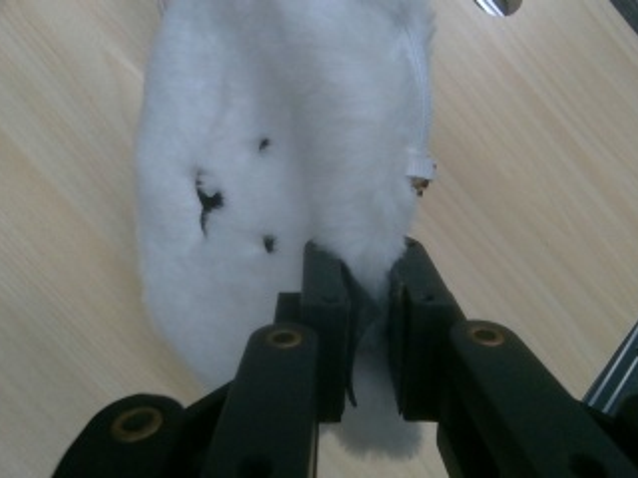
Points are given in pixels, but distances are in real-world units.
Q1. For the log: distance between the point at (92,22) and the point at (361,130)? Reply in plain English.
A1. distance from the point at (92,22) to the point at (361,130) is roughly 23.2 cm

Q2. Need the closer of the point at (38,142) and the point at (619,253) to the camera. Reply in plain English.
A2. Between the point at (38,142) and the point at (619,253), the one closer to the camera is the point at (38,142).

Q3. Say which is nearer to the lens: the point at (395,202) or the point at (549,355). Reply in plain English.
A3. Between the point at (395,202) and the point at (549,355), the one that comes first in depth is the point at (395,202).

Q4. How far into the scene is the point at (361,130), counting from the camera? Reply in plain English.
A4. The point at (361,130) has a depth from the camera of 9.2 cm.

